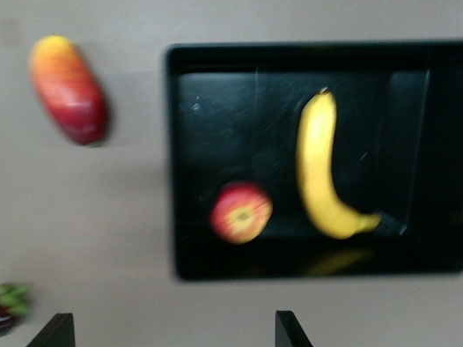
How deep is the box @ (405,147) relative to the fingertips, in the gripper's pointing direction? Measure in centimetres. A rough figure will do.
~27 centimetres.
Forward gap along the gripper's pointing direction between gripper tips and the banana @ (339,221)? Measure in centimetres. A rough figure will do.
~26 centimetres.
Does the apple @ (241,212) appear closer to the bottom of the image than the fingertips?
No.
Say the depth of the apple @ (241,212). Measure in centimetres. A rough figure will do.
~38 centimetres.
